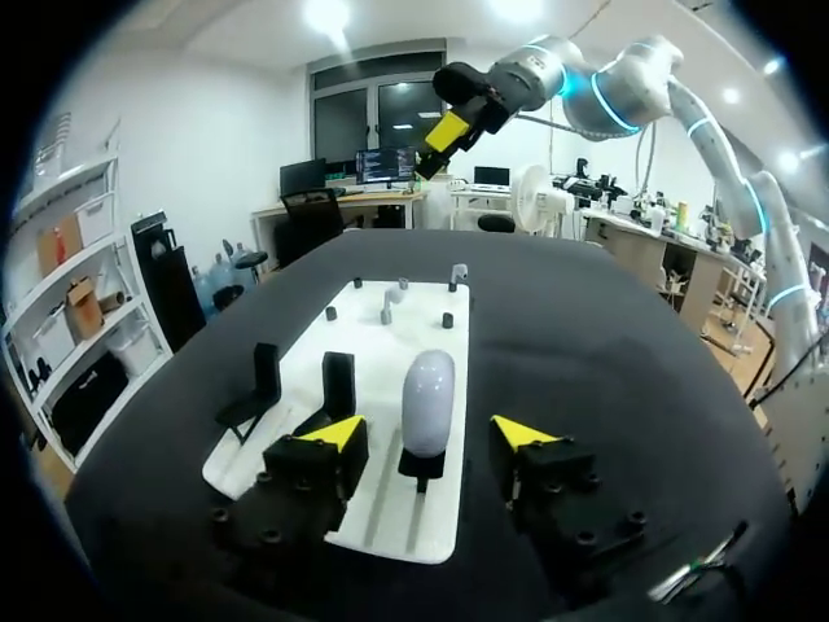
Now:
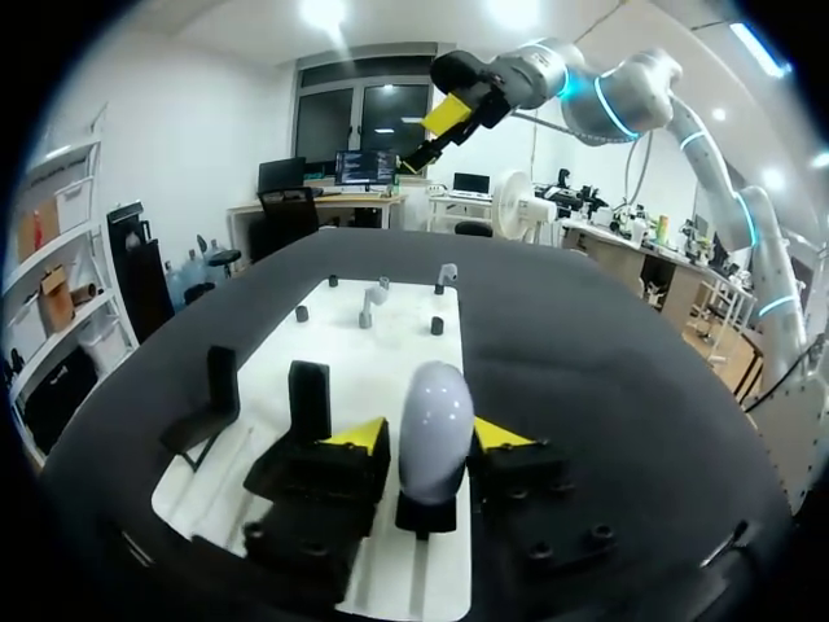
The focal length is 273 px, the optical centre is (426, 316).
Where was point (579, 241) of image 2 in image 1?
[600, 231]
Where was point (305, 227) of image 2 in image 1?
[330, 228]
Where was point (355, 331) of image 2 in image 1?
[378, 326]
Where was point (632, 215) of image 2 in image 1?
[652, 203]
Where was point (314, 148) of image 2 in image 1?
[333, 148]
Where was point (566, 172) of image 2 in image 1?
[584, 162]
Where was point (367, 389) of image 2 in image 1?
[386, 374]
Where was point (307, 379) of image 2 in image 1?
[337, 366]
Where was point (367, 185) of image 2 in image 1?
[388, 183]
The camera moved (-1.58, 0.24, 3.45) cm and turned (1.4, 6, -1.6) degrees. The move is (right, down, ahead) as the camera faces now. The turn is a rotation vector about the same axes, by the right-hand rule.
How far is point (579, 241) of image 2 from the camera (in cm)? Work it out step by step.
Same point in image 1: (600, 231)
Lens distortion: too large to triangulate
Estimated depth ≈ 142.3 cm
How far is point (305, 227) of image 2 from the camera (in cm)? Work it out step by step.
Same point in image 1: (330, 228)
Lens distortion: too large to triangulate
Estimated depth ≈ 169.3 cm
